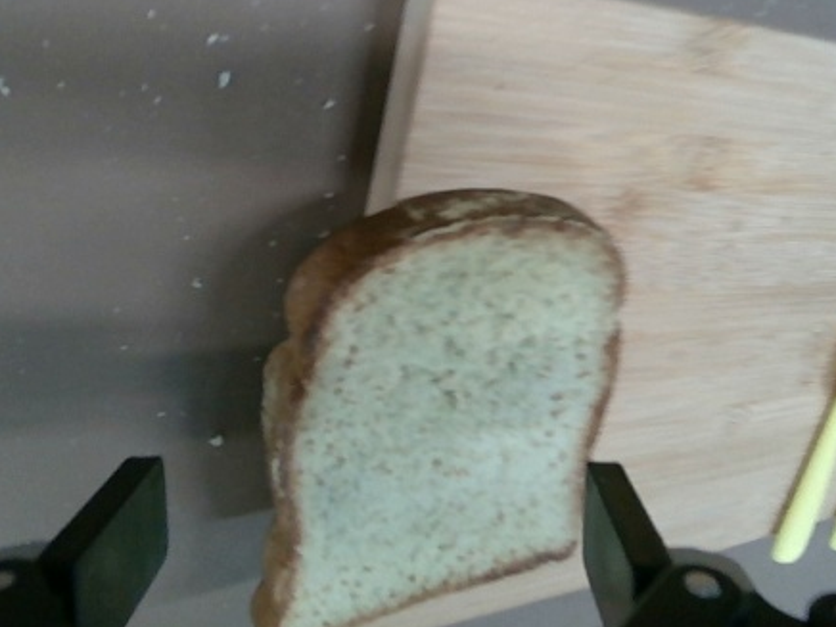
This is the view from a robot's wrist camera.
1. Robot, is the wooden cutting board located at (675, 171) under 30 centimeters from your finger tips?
yes
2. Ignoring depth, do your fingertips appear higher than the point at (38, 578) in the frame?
yes
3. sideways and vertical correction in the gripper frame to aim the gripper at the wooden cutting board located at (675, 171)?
right by 9.1 centimeters, then up by 6.4 centimeters
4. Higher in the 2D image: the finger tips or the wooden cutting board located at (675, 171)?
the wooden cutting board located at (675, 171)
